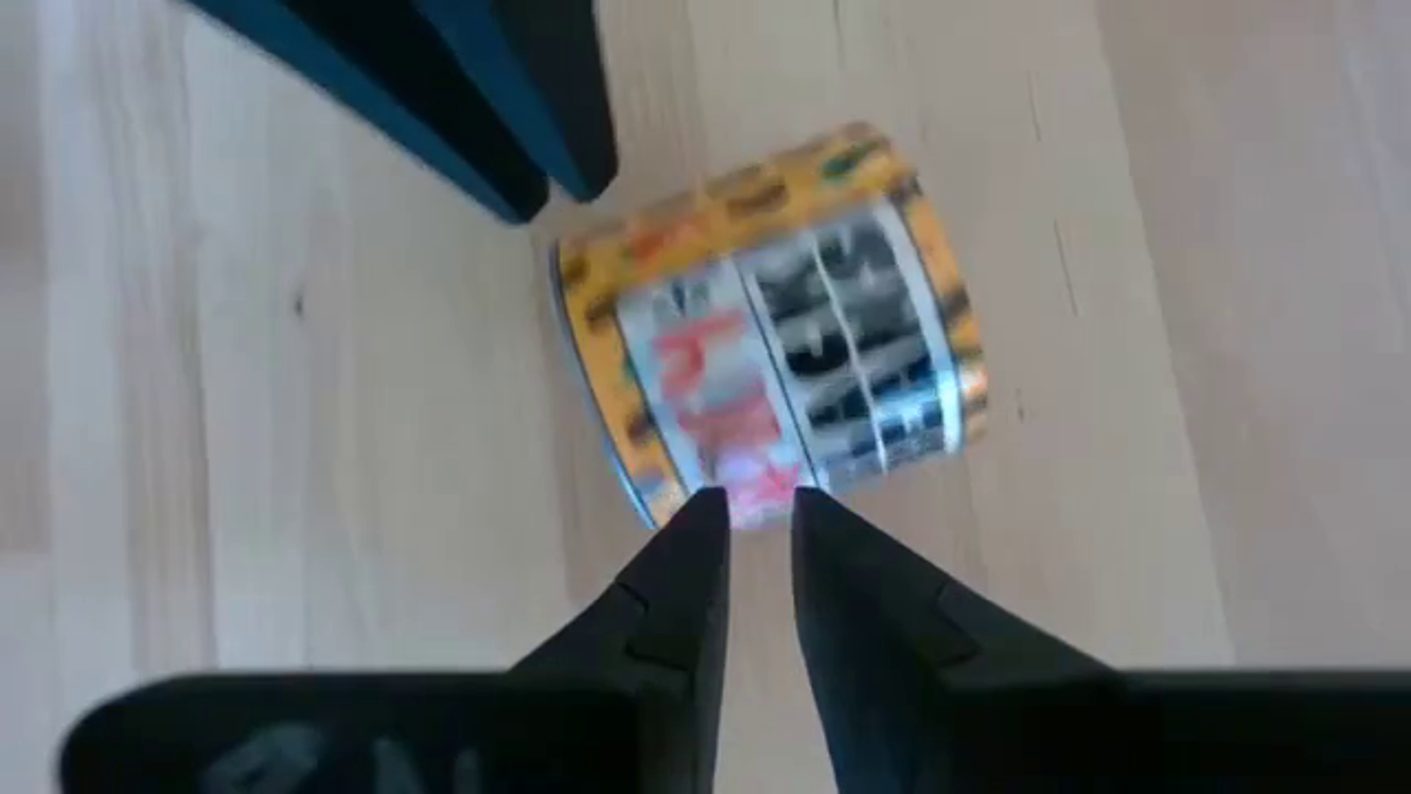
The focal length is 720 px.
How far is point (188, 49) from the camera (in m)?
0.200
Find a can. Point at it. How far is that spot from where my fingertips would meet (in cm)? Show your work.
Where the fingertips would meet: pixel (770, 514), depth ≈ 10.9 cm
Can: pixel (772, 329), depth ≈ 10.8 cm
Ahead = object depth − fingertip depth = 10.8 − 10.9 = -0.1 cm
Right of the fingertips ≈ 0.0 cm
Down from the fingertips ≈ -2.8 cm
Straight-line distance = √(ahead² + right² + down²) = √((-0.1)² + 0.0² + (-2.8)²) = 2.8 cm
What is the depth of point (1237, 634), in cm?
14.6
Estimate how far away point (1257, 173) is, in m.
0.154
